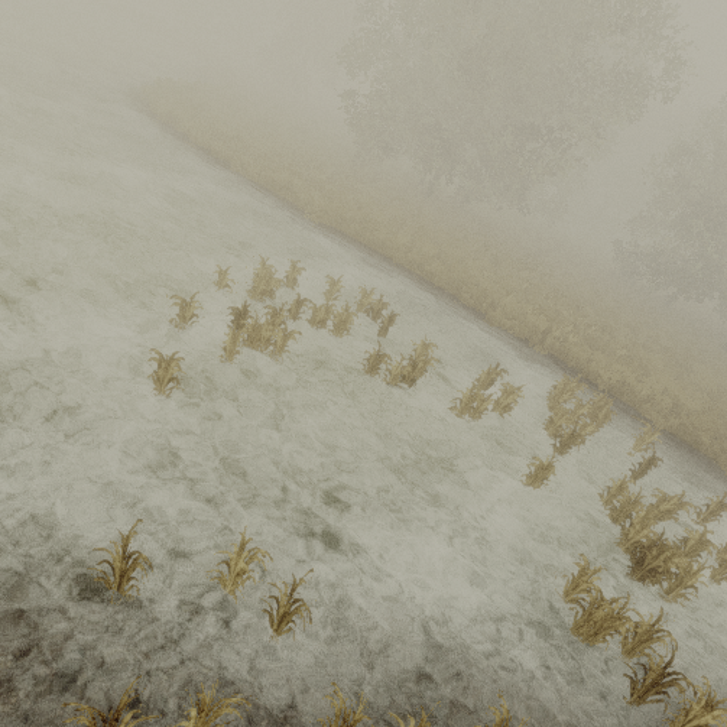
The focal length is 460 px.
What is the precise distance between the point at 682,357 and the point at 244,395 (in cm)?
1746

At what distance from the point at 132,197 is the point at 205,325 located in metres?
5.21

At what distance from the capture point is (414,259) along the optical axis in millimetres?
14672

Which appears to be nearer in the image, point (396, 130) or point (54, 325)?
point (54, 325)

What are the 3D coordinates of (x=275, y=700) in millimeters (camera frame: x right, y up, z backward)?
(-671, -2552, -3435)

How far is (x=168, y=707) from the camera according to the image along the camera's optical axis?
3122 mm

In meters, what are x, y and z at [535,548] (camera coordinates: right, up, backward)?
(2.33, -2.52, -6.31)

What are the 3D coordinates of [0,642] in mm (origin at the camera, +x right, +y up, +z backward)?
(-2466, -1897, -3032)

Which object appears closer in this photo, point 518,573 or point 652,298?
point 518,573

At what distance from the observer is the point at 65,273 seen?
7.20 metres

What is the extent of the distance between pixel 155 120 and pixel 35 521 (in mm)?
17222

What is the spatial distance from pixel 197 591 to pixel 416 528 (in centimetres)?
275

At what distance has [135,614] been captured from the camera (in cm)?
353

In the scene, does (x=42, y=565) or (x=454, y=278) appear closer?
(x=42, y=565)

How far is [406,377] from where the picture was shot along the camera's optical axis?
793 centimetres

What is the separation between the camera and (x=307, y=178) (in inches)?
715

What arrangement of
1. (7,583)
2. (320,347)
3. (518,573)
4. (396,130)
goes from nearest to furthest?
(7,583)
(518,573)
(320,347)
(396,130)

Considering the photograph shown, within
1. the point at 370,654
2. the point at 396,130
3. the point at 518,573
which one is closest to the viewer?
the point at 370,654

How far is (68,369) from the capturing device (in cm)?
554

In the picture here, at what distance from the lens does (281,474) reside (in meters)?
5.53

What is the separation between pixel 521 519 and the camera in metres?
6.73
